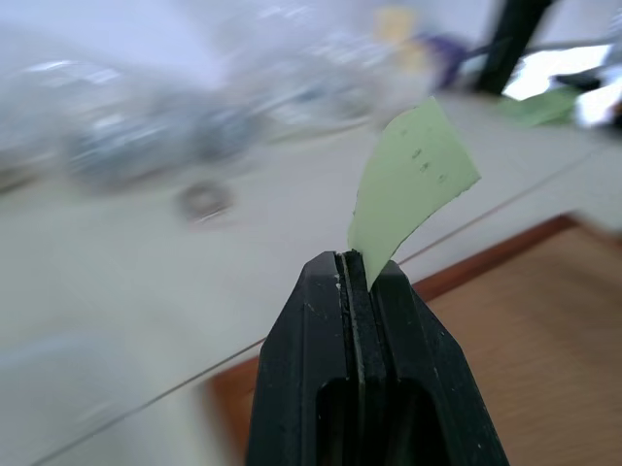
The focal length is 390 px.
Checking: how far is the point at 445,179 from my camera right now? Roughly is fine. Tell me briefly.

The camera is 71 mm from the point at 445,179.

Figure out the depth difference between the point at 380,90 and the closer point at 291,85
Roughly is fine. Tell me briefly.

68 mm behind.

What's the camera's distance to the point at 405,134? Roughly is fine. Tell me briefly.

Roughly 89 mm from the viewpoint.

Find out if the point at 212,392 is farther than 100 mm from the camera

Yes

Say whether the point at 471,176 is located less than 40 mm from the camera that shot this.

No

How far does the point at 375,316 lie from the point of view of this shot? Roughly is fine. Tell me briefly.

Depth: 69 mm.

